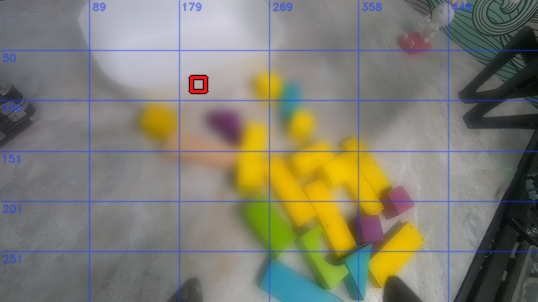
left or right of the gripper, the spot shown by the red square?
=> left
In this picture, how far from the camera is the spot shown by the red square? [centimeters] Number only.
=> 30.2
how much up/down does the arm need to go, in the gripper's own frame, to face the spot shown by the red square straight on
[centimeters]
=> 2.5 up
